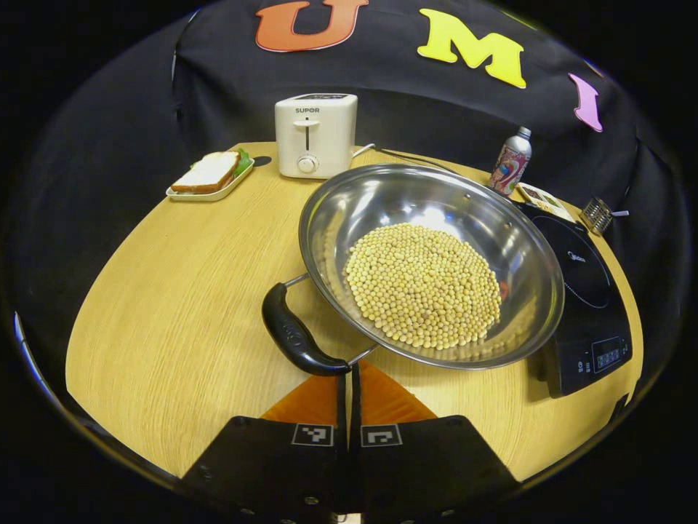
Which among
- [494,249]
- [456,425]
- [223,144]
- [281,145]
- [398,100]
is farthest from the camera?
[223,144]

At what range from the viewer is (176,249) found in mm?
238

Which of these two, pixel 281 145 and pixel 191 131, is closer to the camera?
pixel 281 145

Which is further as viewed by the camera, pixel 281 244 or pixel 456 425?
pixel 281 244

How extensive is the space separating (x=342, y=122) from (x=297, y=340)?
31.9 centimetres

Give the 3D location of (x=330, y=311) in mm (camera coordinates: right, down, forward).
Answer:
(-17, 50, 203)

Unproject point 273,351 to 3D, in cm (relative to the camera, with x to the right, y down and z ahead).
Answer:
(-6.3, 8.4, 17.3)

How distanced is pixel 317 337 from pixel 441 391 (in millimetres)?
118

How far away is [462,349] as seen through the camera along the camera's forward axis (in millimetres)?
168

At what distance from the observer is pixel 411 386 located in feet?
0.516

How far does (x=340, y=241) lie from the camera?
0.795 feet

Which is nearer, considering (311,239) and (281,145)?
(311,239)

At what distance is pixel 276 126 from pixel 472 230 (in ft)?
1.083

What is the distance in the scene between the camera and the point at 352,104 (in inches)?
11.17

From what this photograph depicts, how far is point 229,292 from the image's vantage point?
208 mm

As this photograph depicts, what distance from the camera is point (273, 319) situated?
0.131 metres

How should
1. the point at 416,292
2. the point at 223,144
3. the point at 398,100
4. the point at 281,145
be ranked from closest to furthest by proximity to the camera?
1. the point at 416,292
2. the point at 281,145
3. the point at 398,100
4. the point at 223,144

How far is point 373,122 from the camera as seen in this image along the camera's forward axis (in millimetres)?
513

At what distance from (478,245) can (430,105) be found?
1.624ft

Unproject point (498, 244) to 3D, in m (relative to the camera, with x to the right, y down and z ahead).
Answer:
(0.186, -0.025, 0.246)

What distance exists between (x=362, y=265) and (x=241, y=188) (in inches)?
10.10

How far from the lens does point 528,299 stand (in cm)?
18.6

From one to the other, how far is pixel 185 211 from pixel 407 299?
34.4cm
